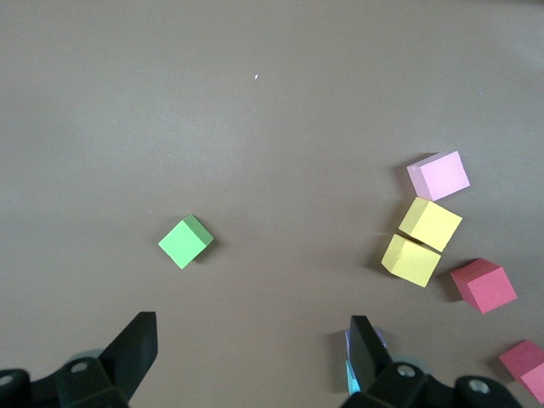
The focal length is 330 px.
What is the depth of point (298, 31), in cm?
55.6
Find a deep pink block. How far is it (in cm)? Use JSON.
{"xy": [524, 360], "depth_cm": 57.4}
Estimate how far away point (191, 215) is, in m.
0.602
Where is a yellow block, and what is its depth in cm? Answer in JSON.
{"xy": [406, 259], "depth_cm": 53.4}
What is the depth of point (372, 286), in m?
0.602
